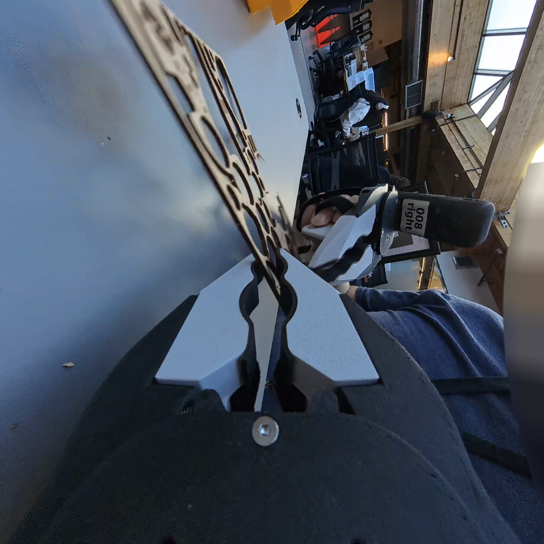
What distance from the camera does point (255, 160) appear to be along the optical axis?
9.56 inches

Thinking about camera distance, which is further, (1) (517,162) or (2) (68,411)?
(1) (517,162)

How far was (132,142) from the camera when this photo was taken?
115mm

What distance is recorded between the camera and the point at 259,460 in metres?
0.046

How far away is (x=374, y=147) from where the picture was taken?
2019 mm

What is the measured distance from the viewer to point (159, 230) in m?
0.125

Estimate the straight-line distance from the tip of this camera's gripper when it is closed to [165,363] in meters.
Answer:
0.099

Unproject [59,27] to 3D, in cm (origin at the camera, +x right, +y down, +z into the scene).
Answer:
(-8.4, -9.7, 9.1)

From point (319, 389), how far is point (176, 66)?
136mm

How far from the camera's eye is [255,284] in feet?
0.354

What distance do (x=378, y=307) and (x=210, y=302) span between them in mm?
380

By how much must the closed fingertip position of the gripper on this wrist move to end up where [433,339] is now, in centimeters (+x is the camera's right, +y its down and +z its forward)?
(21.2, 10.3, 14.6)

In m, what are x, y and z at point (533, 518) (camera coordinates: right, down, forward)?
(0.206, 0.194, 0.180)

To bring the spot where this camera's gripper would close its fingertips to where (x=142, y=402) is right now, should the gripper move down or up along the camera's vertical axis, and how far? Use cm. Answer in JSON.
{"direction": "down", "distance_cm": 4.8}

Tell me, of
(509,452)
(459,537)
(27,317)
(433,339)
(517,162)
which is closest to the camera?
(459,537)

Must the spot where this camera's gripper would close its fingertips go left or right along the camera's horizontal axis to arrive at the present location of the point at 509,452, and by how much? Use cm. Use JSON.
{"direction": "right", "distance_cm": 21.1}

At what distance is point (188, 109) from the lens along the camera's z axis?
149 millimetres

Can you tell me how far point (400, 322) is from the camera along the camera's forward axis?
0.335 metres

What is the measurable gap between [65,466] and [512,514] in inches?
12.33

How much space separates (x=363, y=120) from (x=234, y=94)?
12.478 feet

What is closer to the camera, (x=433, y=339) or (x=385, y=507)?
(x=385, y=507)

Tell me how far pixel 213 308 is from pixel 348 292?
39.7cm

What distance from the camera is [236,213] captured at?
10.8cm

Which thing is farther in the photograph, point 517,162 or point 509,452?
point 517,162

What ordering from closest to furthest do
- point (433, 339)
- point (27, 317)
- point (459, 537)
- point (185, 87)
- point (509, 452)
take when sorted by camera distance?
point (459, 537), point (27, 317), point (185, 87), point (509, 452), point (433, 339)

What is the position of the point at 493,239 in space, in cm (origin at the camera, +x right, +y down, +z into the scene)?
(458.7, -67.6, 471.6)

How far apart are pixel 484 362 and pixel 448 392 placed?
6.4 cm
